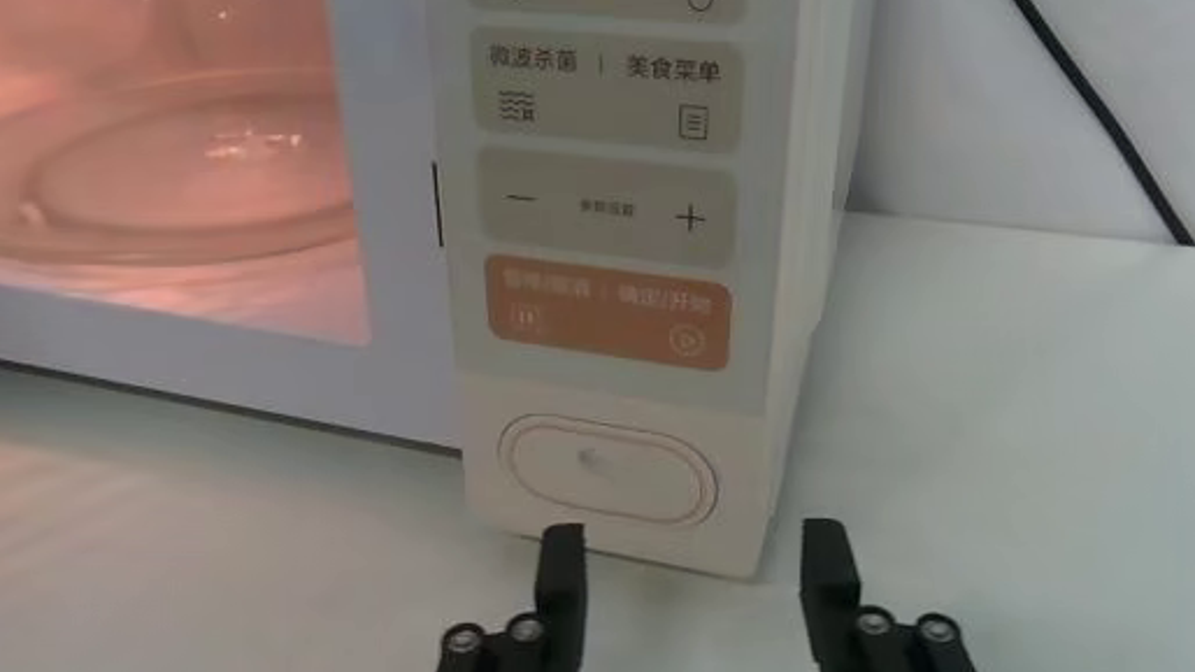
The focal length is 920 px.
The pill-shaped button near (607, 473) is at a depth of 233 millimeters.
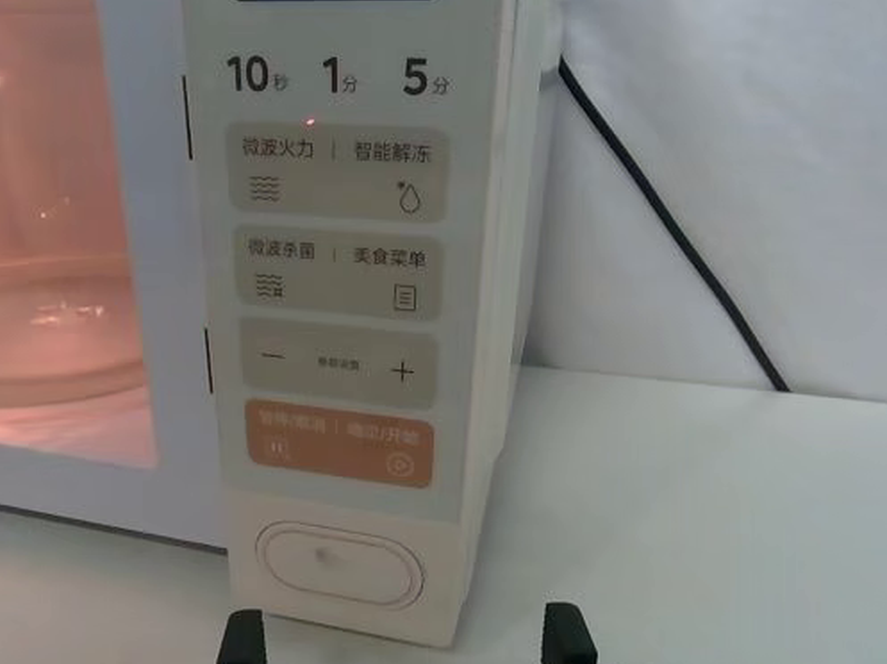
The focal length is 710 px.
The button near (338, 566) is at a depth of 233 millimeters.
